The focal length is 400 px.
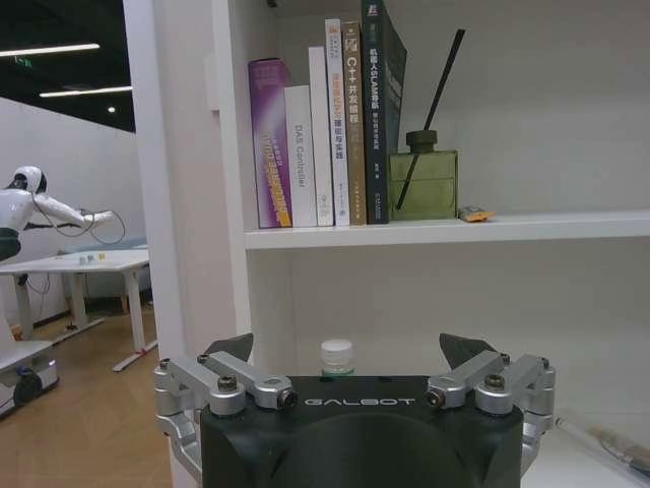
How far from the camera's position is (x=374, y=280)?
26.51 inches

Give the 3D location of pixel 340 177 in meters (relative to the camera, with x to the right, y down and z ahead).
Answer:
(0.017, -0.086, 0.475)

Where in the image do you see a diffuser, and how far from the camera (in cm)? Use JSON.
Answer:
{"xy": [424, 181], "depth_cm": 52.4}

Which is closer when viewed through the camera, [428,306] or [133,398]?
[428,306]

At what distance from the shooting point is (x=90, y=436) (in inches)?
76.66

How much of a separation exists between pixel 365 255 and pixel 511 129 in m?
0.303

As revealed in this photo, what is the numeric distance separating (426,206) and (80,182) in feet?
14.864

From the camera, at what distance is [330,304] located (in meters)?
0.687

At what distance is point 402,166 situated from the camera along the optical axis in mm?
527

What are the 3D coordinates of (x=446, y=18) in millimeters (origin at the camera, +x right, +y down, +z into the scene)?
(184, -354, 606)

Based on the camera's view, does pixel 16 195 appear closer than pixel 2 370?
No

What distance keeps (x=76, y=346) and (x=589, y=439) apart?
11.681ft

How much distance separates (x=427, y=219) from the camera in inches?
20.87

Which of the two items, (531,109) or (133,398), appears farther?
(133,398)

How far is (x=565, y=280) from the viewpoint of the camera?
640mm

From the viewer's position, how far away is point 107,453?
1805 mm

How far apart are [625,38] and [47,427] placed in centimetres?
268.8

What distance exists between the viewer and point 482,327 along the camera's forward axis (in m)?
0.665
